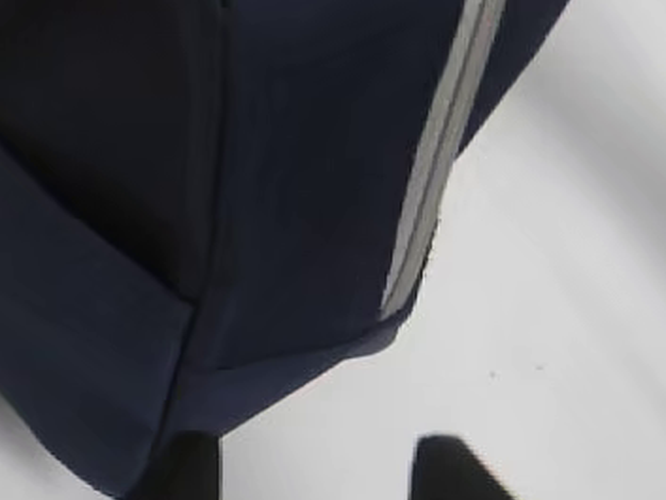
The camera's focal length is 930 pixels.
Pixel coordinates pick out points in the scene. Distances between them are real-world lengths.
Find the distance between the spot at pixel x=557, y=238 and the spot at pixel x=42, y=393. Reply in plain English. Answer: The distance separating the spot at pixel x=557, y=238 and the spot at pixel x=42, y=393 is roughly 0.276 m.
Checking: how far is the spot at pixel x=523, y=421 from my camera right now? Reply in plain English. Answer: The depth at the spot at pixel x=523, y=421 is 0.400 m.
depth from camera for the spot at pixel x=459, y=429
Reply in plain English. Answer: From the viewpoint of this photo, the spot at pixel x=459, y=429 is 0.382 m away.
